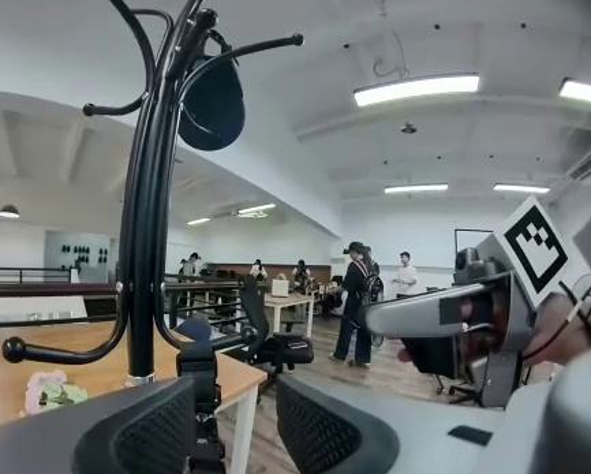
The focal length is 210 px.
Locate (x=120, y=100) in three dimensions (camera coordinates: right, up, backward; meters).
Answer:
(-1.145, 1.069, -1.048)

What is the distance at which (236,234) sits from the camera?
586.3cm

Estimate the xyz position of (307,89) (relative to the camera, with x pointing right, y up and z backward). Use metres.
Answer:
(0.260, 2.040, -2.721)

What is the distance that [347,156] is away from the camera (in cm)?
420.0

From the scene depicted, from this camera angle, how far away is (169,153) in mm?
211

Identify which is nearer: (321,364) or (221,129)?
(221,129)

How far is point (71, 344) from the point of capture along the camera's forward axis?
444 mm

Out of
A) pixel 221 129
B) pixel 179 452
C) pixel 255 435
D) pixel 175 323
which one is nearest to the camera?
pixel 179 452

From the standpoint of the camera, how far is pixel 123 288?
0.510 ft

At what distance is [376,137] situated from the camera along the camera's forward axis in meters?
3.650

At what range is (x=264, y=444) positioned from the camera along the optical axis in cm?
93.8

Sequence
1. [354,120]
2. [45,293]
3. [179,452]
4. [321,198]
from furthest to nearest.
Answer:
[321,198], [354,120], [45,293], [179,452]

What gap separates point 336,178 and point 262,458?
5.053m

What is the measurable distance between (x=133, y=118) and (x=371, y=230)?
5520mm

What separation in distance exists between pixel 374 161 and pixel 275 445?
479.1 centimetres

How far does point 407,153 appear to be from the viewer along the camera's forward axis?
13.202ft

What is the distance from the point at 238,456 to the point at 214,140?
42.73 inches

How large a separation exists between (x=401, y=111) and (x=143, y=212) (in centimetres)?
388.1

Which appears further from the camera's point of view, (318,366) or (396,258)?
(396,258)

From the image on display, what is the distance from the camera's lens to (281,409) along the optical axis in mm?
79

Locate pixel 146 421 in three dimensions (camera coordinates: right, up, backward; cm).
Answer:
(-4.7, -6.2, -4.0)

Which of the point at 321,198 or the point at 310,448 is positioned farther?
the point at 321,198

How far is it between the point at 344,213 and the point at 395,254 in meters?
1.701
